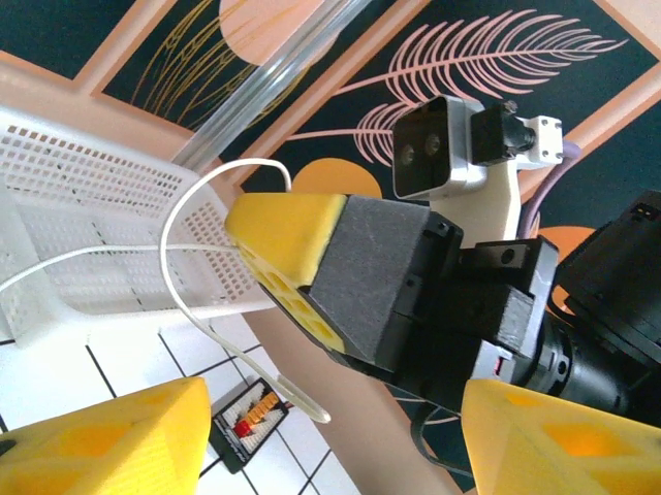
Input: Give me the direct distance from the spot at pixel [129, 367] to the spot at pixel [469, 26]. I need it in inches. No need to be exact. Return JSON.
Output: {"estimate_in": 27}
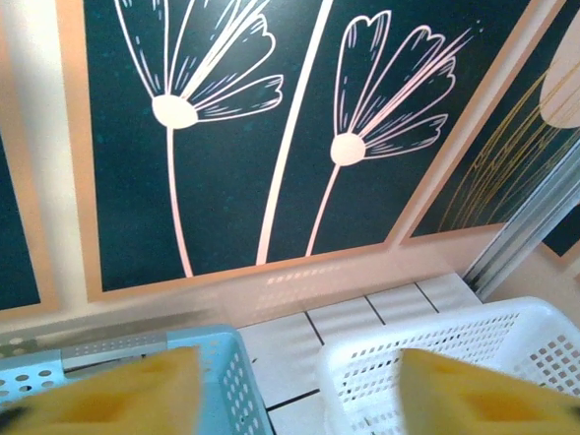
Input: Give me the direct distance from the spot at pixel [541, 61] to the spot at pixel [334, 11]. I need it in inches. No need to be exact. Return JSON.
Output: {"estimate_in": 9}
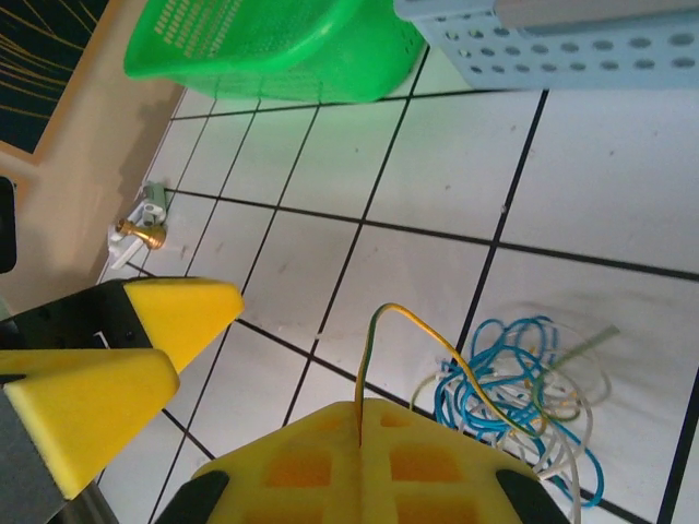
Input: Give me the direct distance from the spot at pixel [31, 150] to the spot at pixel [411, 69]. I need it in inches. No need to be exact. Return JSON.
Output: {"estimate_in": 20}
